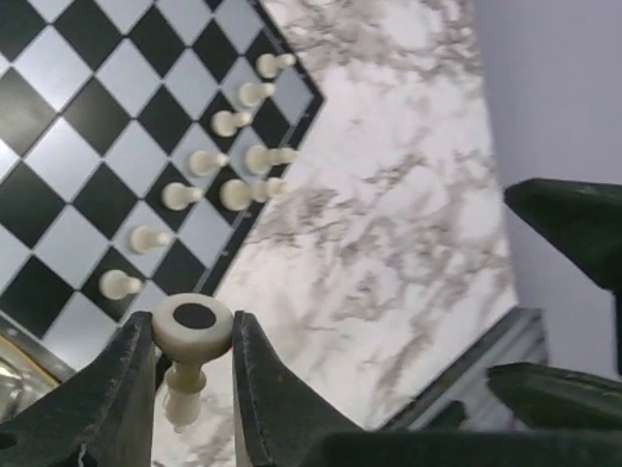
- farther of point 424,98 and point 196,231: Point 424,98.
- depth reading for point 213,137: 37 centimeters.
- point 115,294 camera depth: 31 centimeters.
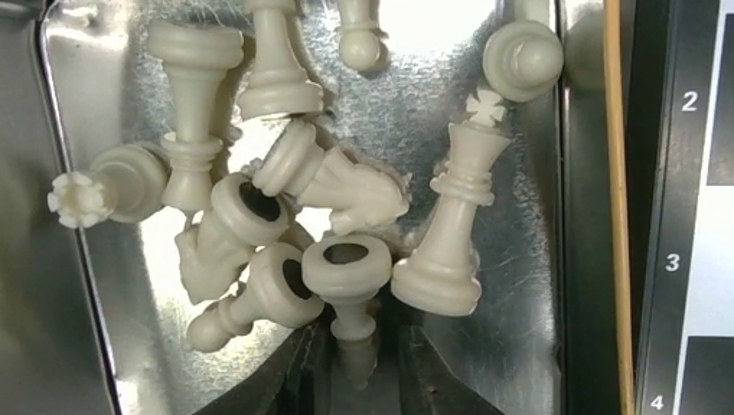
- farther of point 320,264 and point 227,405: Point 320,264.
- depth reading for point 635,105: 12 centimeters.
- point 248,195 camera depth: 13 centimeters.
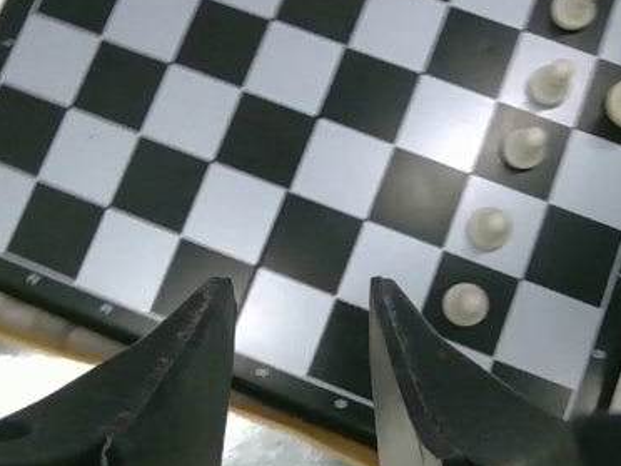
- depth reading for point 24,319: 30 centimeters.
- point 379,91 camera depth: 28 centimeters.
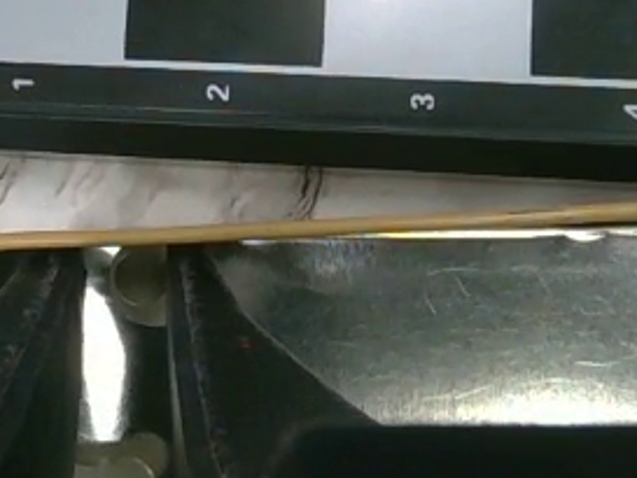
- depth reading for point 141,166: 17 centimeters.
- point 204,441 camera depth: 8 centimeters.
